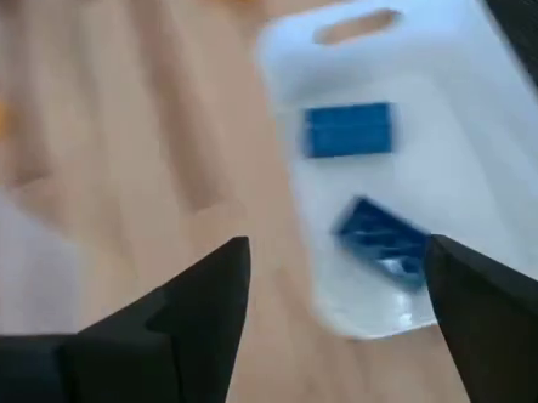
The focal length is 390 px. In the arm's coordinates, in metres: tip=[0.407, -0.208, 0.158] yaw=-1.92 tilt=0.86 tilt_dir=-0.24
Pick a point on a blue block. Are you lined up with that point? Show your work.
Blue block: at (350, 129)
Where the gripper would land if lowered straight down: (347, 329)
Gap right in the picture ≈ 0.009 m
Gap up in the picture ≈ 0.122 m
Picture right, in the arm's axes = (cos(yaw), sin(yaw)) = (cos(-1.92), sin(-1.92)) = (-0.342, -0.940)
Picture up, in the arm's axes = (-sin(yaw), cos(yaw)) = (0.940, -0.342)
Move = gap right × picture right + gap up × picture up = 0.009 × (-0.342, -0.940) + 0.122 × (0.940, -0.342) = (0.112, -0.050) m
Goal = tip + move = (0.407, -0.208) + (0.112, -0.050) = (0.519, -0.258) m
Distance to move = √(0.112² + (-0.050)²) = 0.123 m
Lined up (within 0.02 m)? 0.123 ≥ 0.02, so no
